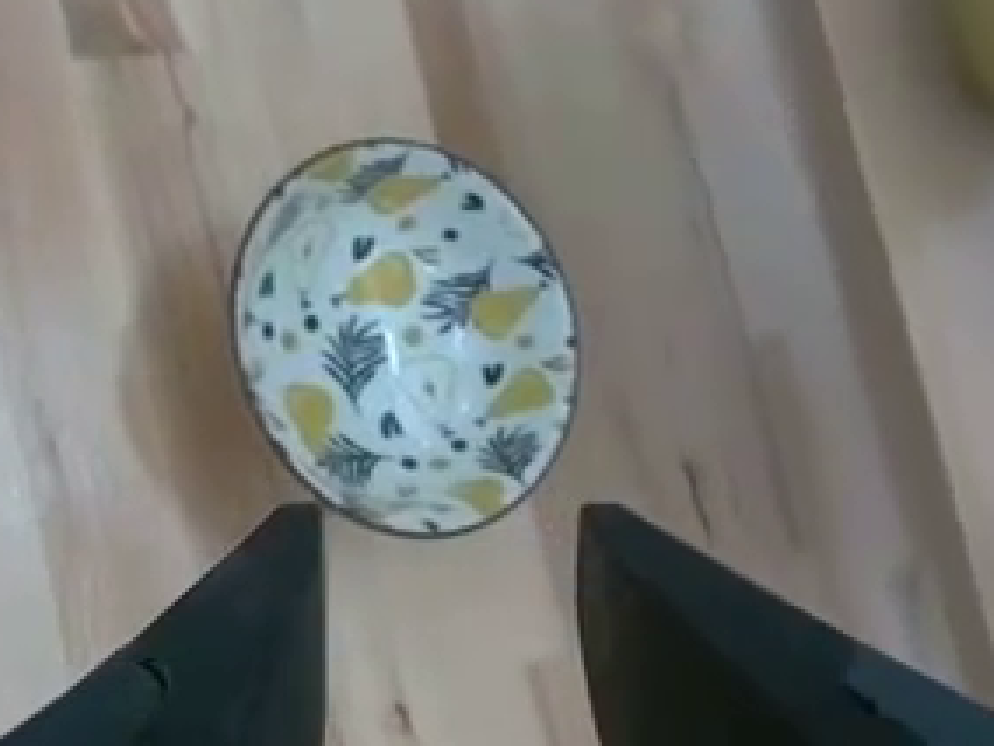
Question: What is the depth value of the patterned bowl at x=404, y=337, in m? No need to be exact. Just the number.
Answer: 0.39

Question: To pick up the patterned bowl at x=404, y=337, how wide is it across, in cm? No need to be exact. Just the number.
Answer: 11

